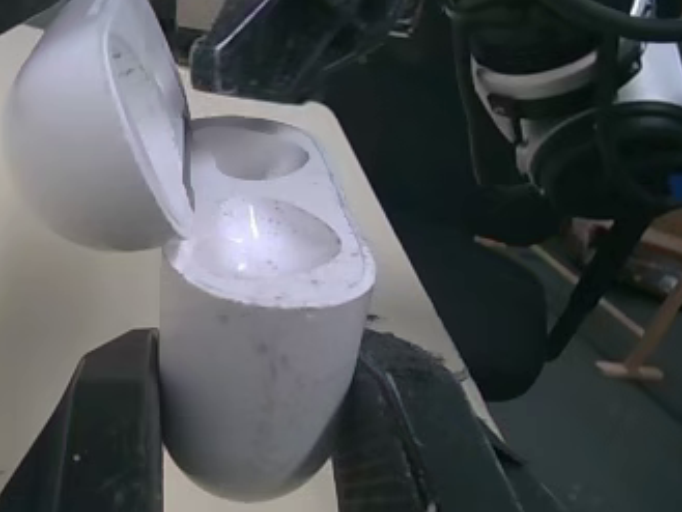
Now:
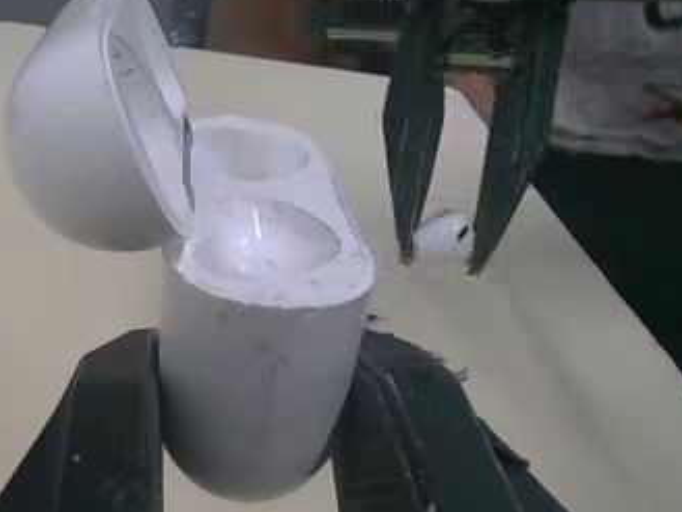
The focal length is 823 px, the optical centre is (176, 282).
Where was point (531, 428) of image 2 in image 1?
hidden
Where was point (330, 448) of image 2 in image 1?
on the gripper
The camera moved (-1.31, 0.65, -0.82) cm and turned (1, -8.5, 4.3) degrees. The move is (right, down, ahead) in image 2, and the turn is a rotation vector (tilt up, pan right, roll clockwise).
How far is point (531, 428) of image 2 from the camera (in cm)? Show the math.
In image 1: hidden, so can't triangulate
Depth ~ 29.0 cm
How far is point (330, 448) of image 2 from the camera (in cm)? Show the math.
In image 1: it moves with the camera, so can't triangulate
Depth ~ 8.5 cm
